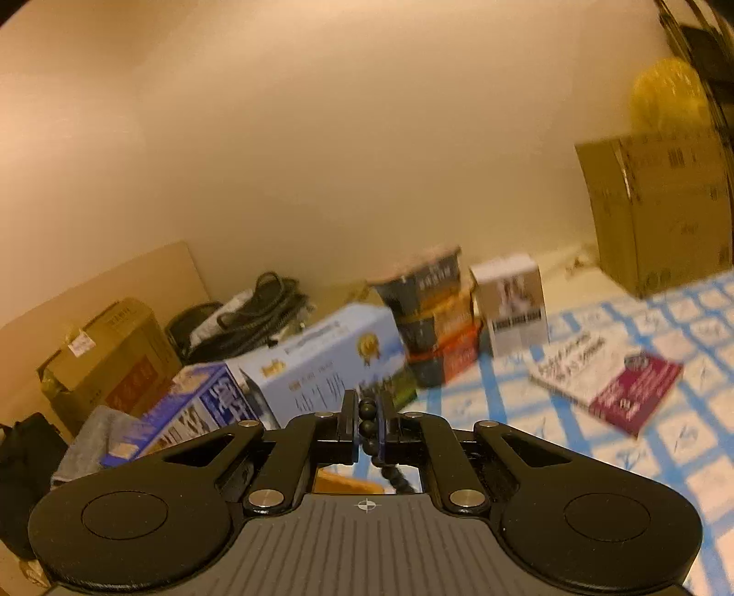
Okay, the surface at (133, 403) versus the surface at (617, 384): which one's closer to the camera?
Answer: the surface at (617, 384)
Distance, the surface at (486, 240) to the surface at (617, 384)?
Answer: about 33.2 inches
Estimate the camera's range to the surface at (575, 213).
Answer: about 42.1 inches
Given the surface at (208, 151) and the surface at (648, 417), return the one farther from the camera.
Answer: the surface at (208, 151)
